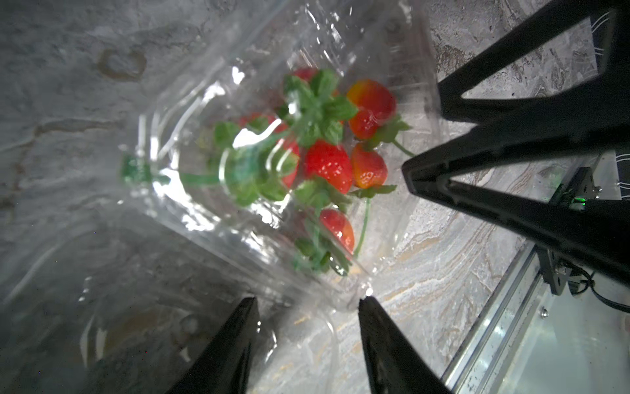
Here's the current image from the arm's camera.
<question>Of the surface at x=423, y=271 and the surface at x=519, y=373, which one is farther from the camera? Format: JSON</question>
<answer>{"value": "surface at x=519, y=373"}</answer>
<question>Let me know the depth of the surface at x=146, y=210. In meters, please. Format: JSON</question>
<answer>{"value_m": 0.084}</answer>
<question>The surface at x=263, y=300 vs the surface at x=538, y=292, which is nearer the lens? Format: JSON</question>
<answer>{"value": "surface at x=263, y=300"}</answer>
